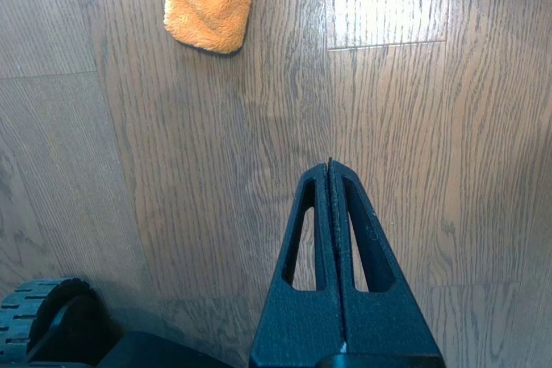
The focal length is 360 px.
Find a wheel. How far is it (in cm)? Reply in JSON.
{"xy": [33, 303], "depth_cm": 40.6}
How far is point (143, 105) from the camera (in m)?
0.412
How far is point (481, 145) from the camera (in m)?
0.424
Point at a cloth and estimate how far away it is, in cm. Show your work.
Pixel: (207, 7)
Opposite edges: (164, 18), (247, 18)
Size in pixels = 247 - 164 = 83 px
True size ≈ 8.7 cm
Distance from the camera = focal length * true size / size in pixels = 360 * 8.7 / 83 = 37.7 cm
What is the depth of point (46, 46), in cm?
39.1
